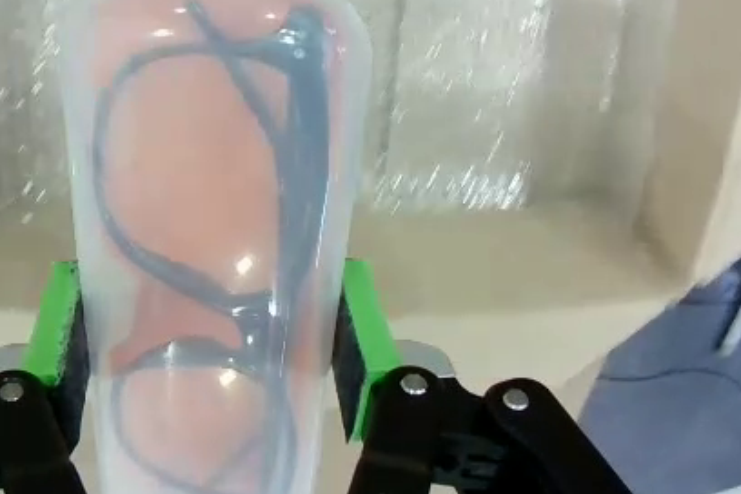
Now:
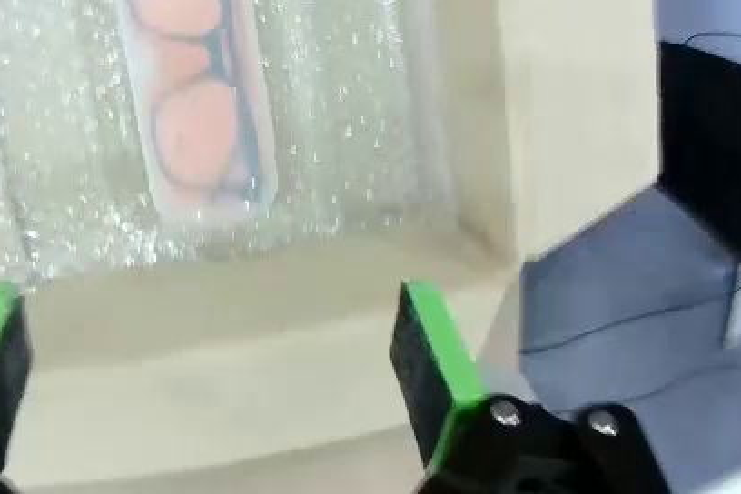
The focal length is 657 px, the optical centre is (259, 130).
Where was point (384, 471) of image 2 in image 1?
hidden
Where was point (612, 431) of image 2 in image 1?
on the gripper
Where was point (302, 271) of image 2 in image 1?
[496, 244]
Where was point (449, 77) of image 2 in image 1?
[666, 88]
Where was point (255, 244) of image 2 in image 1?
[446, 204]
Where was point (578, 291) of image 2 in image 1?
hidden
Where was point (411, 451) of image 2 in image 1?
hidden
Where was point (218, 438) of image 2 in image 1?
hidden
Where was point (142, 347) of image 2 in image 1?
hidden
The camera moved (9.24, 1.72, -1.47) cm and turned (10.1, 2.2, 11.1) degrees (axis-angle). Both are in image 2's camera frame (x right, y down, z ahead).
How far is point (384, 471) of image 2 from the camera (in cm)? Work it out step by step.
Same point in image 1: hidden, so can't triangulate
Depth by eye ≈ 38.9 cm
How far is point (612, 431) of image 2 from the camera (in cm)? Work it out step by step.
Same point in image 1: it moves with the camera, so can't triangulate
Depth by eye ≈ 8.4 cm
